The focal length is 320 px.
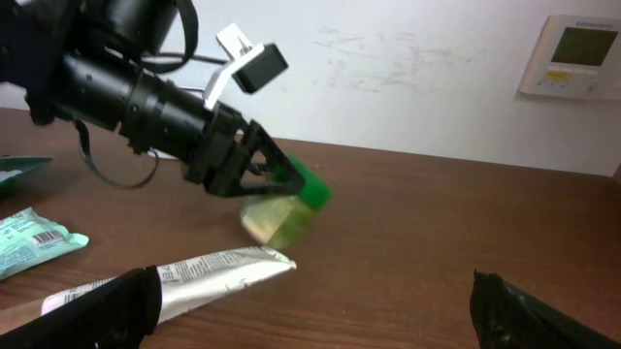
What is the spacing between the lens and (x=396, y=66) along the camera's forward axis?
555 mm

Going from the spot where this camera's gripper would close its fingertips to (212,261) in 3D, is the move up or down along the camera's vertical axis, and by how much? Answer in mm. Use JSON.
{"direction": "down", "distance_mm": 47}

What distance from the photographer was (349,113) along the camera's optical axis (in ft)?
1.98

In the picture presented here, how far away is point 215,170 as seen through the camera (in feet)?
0.81

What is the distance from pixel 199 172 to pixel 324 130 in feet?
1.33

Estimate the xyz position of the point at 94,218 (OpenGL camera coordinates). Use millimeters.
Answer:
(-257, -55, -376)

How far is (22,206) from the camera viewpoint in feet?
1.25

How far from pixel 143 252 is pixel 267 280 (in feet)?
0.46

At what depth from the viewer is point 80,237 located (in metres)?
0.33

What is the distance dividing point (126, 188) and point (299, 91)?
0.33 meters

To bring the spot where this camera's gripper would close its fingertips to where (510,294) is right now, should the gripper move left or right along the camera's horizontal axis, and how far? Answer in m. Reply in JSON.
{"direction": "right", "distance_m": 0.050}

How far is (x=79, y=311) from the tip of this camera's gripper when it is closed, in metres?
0.06

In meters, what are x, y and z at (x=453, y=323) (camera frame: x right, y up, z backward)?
(0.136, -0.140, -0.290)

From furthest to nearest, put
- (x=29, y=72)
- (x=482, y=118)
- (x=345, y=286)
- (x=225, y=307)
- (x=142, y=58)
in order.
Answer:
(x=482, y=118) → (x=345, y=286) → (x=225, y=307) → (x=142, y=58) → (x=29, y=72)

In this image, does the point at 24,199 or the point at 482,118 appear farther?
the point at 482,118

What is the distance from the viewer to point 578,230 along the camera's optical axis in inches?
17.45

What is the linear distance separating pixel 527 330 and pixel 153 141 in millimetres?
254

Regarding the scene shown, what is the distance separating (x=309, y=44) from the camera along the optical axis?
550 mm

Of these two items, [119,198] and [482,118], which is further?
[482,118]

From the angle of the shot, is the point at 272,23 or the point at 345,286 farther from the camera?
the point at 272,23

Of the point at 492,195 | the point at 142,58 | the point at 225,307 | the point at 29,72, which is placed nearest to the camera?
the point at 29,72

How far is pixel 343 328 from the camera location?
0.28 m

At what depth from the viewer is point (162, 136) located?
247 millimetres

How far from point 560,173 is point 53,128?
98.2 cm

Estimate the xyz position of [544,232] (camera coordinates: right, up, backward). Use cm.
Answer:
(33.0, -8.2, -43.3)

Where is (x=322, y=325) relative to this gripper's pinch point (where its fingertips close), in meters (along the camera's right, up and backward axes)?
(0.013, -0.100, -0.183)

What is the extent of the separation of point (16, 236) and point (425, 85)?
60.0 centimetres
